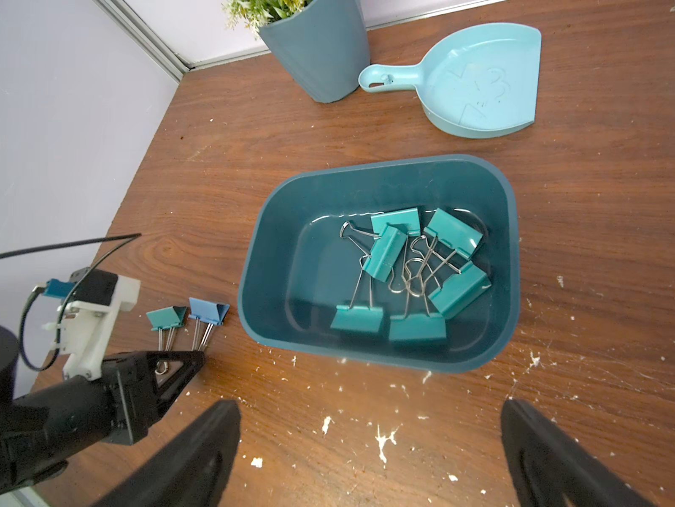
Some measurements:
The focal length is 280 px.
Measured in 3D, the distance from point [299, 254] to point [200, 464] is twenty-eight centimetres.
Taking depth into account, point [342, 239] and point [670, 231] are twenty-nine centimetres apart.
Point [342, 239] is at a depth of thirty-four centimetres.
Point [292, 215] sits thirty-four centimetres from the camera.
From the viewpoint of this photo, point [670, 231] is twenty-one centimetres away.
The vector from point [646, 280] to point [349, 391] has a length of twenty-six centimetres.
